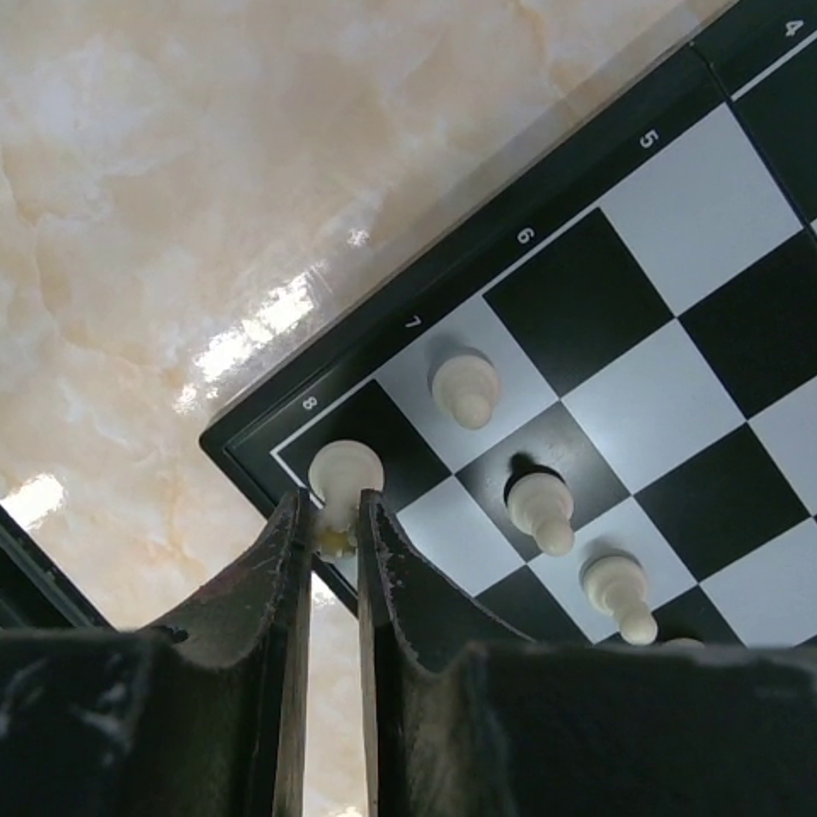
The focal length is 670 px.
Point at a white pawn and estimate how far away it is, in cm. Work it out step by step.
Position in the image: (615, 582)
Edges: (595, 608), (645, 596)
Size in pixels = √((645 - 595)² + (608 - 596)²) = 51 px
True size ≈ 1.3 cm
Distance = focal length · true size / size in pixels = 670 · 1.3 / 51 = 17.1 cm
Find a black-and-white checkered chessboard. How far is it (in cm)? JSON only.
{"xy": [679, 293], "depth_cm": 15.0}
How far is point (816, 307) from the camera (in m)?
0.149
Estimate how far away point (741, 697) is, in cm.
3.2
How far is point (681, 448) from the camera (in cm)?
16.1
